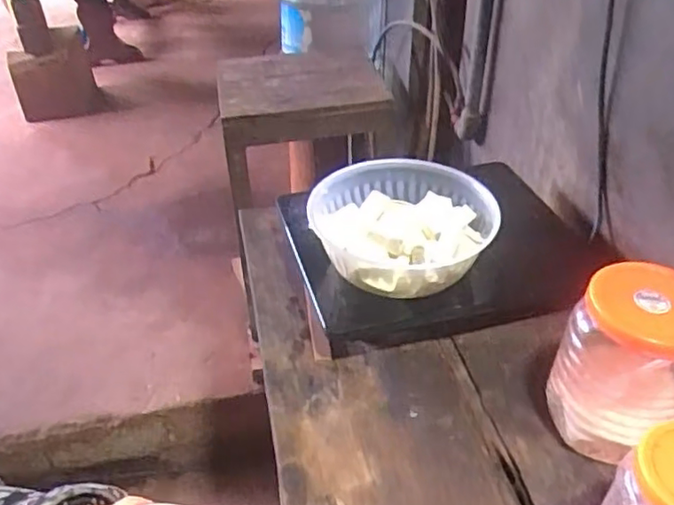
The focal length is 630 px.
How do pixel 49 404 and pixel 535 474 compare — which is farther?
pixel 49 404

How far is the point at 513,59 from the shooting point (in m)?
0.956

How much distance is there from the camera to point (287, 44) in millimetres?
1655

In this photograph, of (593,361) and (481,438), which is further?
(481,438)

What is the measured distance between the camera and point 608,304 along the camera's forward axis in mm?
562

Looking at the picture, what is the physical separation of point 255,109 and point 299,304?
0.632m

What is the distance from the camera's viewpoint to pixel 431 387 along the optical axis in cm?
68.3

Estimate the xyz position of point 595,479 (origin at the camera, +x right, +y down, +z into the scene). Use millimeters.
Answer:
(243, 214, 596)

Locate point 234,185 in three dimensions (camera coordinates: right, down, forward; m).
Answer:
(-0.211, -0.138, 1.305)

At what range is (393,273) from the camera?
0.653 meters

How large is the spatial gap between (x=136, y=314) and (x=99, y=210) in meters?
0.703

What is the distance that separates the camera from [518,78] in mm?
964

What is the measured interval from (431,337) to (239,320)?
0.982 metres

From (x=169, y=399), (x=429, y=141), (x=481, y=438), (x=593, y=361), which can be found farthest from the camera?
(x=169, y=399)

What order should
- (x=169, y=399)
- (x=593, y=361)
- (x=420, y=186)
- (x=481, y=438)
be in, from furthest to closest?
(x=169, y=399)
(x=420, y=186)
(x=481, y=438)
(x=593, y=361)

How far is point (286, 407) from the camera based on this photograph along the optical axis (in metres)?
0.662

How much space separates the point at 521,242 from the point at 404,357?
0.821 feet

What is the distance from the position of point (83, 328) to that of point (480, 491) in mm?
1410

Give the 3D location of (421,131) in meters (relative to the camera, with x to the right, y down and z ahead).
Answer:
(0.167, -0.238, 1.248)

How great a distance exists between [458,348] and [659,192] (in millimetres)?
285

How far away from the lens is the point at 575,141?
0.839 meters

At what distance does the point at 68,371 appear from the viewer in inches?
64.41

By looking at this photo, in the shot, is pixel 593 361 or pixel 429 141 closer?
pixel 593 361
